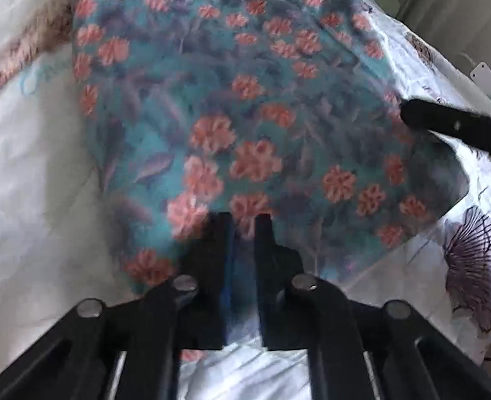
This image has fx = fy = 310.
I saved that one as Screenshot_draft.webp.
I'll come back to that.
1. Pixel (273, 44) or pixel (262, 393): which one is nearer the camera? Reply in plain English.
Of the two, pixel (273, 44) and pixel (262, 393), the one nearest the camera is pixel (262, 393).
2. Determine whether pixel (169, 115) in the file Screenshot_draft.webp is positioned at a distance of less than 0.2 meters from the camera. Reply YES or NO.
YES
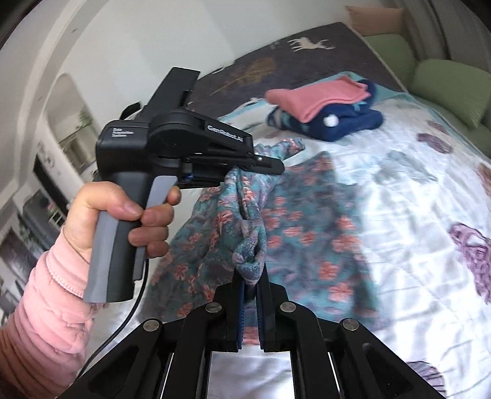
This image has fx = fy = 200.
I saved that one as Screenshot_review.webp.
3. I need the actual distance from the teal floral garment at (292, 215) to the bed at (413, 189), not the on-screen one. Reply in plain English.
The segment joining the teal floral garment at (292, 215) and the bed at (413, 189) has a length of 0.163 meters.
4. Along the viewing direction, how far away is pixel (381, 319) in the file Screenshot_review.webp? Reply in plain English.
From the lens, pixel (381, 319) in the file Screenshot_review.webp is about 0.106 meters away.
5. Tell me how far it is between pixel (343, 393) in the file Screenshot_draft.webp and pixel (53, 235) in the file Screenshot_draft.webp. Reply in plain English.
The segment joining pixel (343, 393) in the file Screenshot_draft.webp and pixel (53, 235) in the file Screenshot_draft.webp has a length of 0.125 meters.
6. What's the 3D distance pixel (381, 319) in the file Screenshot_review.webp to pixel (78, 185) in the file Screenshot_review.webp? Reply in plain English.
Between pixel (381, 319) in the file Screenshot_review.webp and pixel (78, 185) in the file Screenshot_review.webp, the distance is 3.392 meters.
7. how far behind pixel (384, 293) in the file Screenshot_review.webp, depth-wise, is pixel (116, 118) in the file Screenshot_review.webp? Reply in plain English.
How much farther pixel (116, 118) in the file Screenshot_review.webp is than pixel (384, 293) in the file Screenshot_review.webp from the camera: 1.415 meters.
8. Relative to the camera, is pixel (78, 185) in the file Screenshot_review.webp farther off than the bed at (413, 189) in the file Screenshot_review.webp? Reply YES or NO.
YES
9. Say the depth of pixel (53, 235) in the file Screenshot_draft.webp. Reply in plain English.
Along the camera's viewing axis, pixel (53, 235) in the file Screenshot_draft.webp is 0.117 meters out.
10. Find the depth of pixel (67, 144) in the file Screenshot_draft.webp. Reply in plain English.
The depth at pixel (67, 144) in the file Screenshot_draft.webp is 0.136 meters.
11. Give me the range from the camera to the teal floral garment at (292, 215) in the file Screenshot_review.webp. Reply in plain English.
The estimated depth of the teal floral garment at (292, 215) in the file Screenshot_review.webp from the camera is 0.231 meters.
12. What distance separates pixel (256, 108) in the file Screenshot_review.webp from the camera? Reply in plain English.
Relative to the camera, pixel (256, 108) in the file Screenshot_review.webp sits at a depth of 0.890 meters.
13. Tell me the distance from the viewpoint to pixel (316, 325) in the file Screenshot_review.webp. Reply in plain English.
From the look of it, pixel (316, 325) in the file Screenshot_review.webp is 0.066 meters from the camera.
